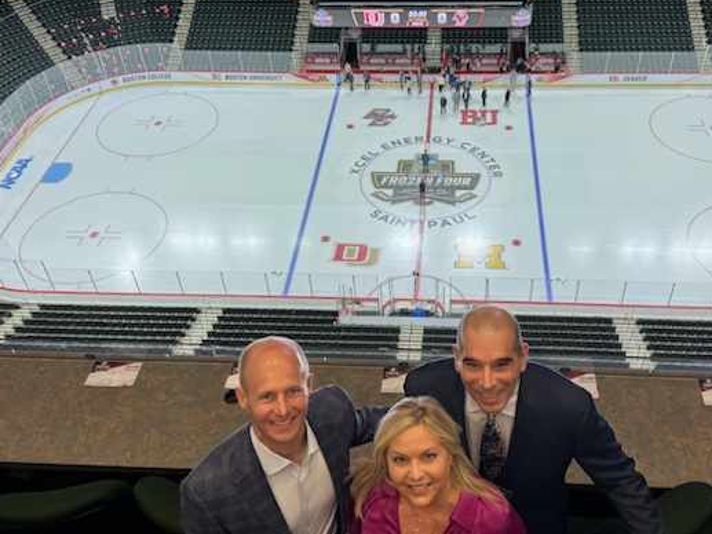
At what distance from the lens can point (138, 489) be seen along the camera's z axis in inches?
175

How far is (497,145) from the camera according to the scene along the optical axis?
21.8 m

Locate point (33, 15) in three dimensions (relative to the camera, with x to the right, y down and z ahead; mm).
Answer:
(-12393, -9726, 27991)

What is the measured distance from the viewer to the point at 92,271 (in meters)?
17.8

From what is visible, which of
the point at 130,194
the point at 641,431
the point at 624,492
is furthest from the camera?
the point at 130,194

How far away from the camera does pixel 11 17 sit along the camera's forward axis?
27703 mm

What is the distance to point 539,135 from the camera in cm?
2220

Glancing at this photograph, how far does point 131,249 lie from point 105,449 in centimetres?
1427

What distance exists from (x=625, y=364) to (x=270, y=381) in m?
8.37

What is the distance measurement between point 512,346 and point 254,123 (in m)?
21.6

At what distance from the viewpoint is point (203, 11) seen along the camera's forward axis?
28.6m

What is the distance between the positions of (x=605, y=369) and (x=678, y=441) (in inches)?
33.6

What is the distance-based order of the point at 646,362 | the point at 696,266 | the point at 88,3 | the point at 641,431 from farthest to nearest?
1. the point at 88,3
2. the point at 696,266
3. the point at 646,362
4. the point at 641,431

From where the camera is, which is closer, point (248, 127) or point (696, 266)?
point (696, 266)

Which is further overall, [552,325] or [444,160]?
[444,160]

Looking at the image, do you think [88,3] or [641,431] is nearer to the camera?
[641,431]

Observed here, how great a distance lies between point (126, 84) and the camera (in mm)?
26730

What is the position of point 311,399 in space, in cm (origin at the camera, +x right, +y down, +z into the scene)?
(-24, 73, 394)

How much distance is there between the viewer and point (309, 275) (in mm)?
16312

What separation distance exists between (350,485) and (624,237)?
50.7 feet

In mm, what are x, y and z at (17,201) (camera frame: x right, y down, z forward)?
(-9604, -1884, 20881)

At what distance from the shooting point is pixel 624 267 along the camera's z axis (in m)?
16.6

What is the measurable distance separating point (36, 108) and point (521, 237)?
17211 millimetres
